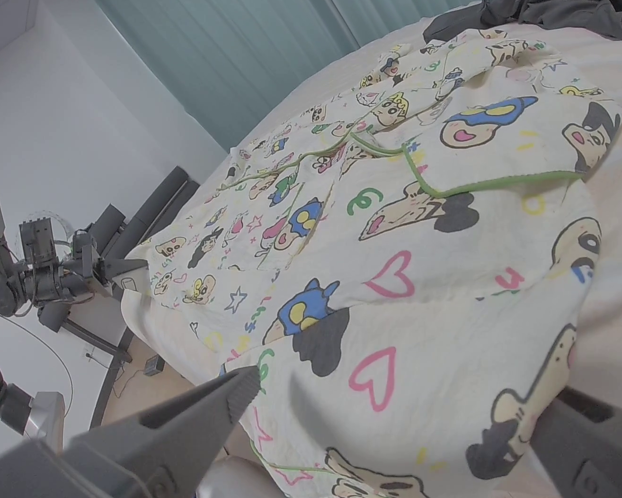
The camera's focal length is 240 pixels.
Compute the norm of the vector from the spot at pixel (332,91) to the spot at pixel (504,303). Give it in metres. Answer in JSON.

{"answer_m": 0.627}

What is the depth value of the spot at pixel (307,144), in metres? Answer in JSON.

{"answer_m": 0.307}

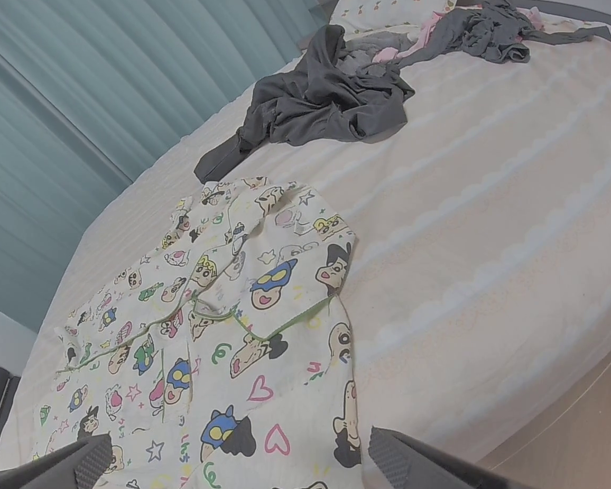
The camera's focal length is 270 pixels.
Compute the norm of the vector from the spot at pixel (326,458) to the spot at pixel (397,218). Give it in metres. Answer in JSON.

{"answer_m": 0.215}

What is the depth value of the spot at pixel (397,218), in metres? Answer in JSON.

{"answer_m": 0.271}

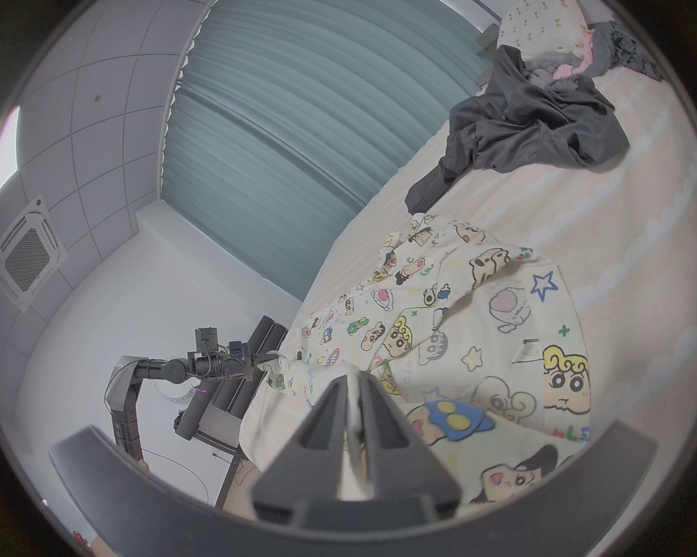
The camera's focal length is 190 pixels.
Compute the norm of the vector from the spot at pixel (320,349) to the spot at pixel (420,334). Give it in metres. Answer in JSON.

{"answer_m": 0.284}

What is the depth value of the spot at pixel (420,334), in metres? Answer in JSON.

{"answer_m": 0.193}

